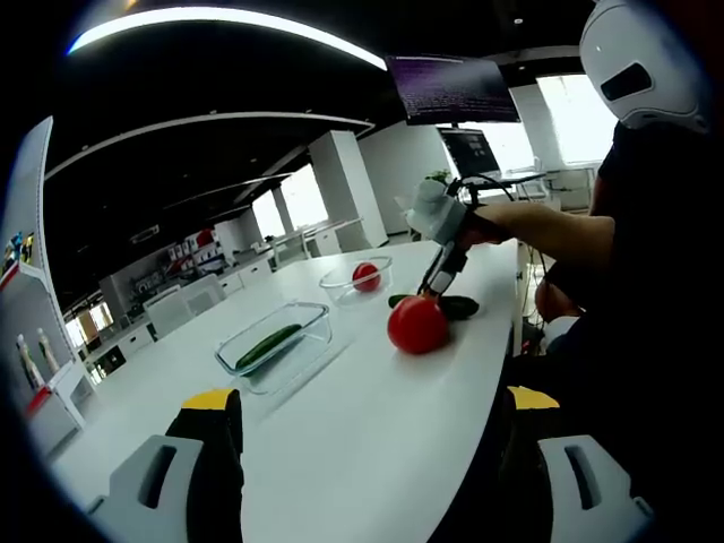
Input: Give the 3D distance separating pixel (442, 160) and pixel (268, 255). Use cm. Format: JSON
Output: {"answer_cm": 355.1}
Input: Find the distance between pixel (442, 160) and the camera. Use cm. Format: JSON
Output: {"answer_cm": 407.7}
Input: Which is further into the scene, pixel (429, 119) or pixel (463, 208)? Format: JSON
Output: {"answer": "pixel (429, 119)"}
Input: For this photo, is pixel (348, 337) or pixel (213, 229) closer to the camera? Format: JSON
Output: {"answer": "pixel (348, 337)"}
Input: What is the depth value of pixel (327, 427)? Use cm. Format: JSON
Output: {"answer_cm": 21.4}
